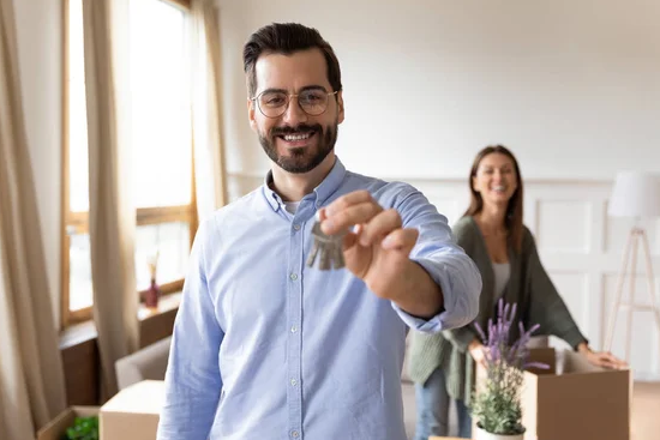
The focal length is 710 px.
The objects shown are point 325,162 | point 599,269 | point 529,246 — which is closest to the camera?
point 325,162

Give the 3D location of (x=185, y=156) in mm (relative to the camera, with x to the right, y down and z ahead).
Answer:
(-1008, -443, 4974)

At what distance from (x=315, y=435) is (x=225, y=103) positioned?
4.43 metres

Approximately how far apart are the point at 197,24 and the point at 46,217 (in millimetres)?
2149

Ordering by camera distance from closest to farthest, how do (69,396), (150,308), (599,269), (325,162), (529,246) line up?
(325,162), (529,246), (69,396), (150,308), (599,269)

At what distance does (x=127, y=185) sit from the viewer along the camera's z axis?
3.70 m

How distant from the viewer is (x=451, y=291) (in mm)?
967

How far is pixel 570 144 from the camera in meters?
5.05

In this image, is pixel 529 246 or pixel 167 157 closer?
pixel 529 246

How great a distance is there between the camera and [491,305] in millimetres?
2499

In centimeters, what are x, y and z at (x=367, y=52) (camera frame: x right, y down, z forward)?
(28, -123, 522)

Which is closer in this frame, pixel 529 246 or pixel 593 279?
pixel 529 246

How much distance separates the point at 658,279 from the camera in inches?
194

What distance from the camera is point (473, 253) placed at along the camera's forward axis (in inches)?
98.9

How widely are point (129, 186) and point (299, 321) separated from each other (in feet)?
8.95

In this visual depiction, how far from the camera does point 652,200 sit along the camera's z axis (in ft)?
14.5

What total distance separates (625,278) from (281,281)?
170 inches

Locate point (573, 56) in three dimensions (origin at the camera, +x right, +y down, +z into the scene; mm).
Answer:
(1704, -1145, 5024)

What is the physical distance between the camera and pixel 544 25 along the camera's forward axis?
16.5 feet

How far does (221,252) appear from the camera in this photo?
1.30 meters

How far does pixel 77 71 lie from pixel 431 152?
102 inches

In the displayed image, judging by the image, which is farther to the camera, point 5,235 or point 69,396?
point 69,396

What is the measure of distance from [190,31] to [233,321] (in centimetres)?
399
